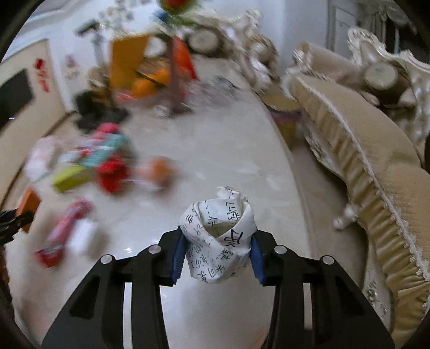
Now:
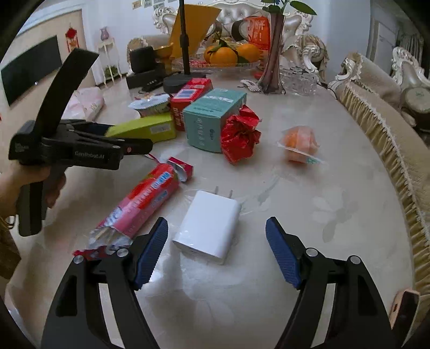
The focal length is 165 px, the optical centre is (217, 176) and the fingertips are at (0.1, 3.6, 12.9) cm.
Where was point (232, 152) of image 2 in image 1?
[108, 189]
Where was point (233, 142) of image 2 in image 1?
[104, 183]
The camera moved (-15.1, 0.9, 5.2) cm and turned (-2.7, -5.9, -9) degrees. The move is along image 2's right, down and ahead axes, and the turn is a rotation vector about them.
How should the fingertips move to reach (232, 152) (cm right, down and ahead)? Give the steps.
In image 1: (108, 189)
Lens distortion: too large to triangulate
Depth ≈ 16.2 cm
Right of the camera = (x − centre x) × depth ÷ focal length = (232 − 217) × 16.2 ÷ 165 = 1.5 cm
Down from the camera = (y − centre y) × depth ÷ focal length = (152 − 176) × 16.2 ÷ 165 = -2.4 cm
Offset = (right, down, depth) − fingertips = (1.5, -2.4, 16.2) − (0.1, 3.6, 12.9) = (1.4, -6.0, 3.3) cm
Is that point where the fingertips would close? no
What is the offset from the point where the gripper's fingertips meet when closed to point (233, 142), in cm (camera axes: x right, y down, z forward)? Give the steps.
In image 1: (104, 183)
Lens distortion: too large to triangulate
Depth ≈ 15.6 cm
Right of the camera = (x − centre x) × depth ÷ focal length = (233 − 217) × 15.6 ÷ 165 = 1.5 cm
Down from the camera = (y − centre y) × depth ÷ focal length = (142 − 176) × 15.6 ÷ 165 = -3.2 cm
Offset = (right, down, depth) − fingertips = (1.5, -3.2, 15.6) − (0.1, 3.6, 12.9) = (1.4, -6.8, 2.7) cm
Is that point where the fingertips would close? no
